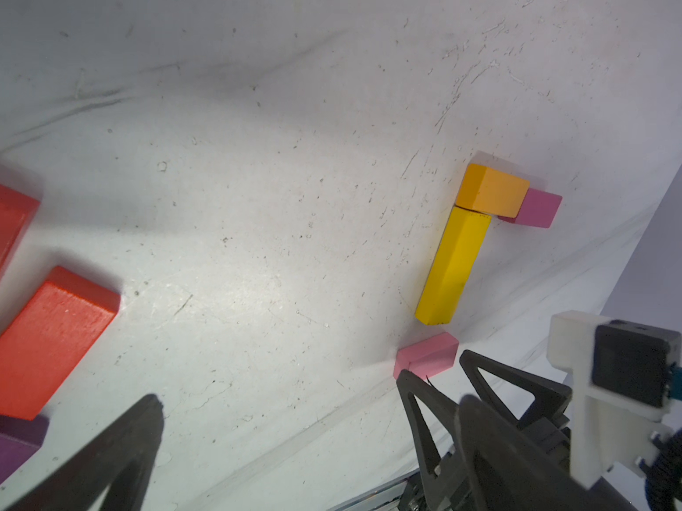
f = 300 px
> How long would the yellow block located at [467, 225] be if I held it up to a ruler?
around 8.9 cm
> How long would the pink block located at [426, 358] be if I held it up to a ruler?
around 6.4 cm
> How far should the jaws open to grab the pink block located at [426, 358]?
Best guess: 3.2 cm.
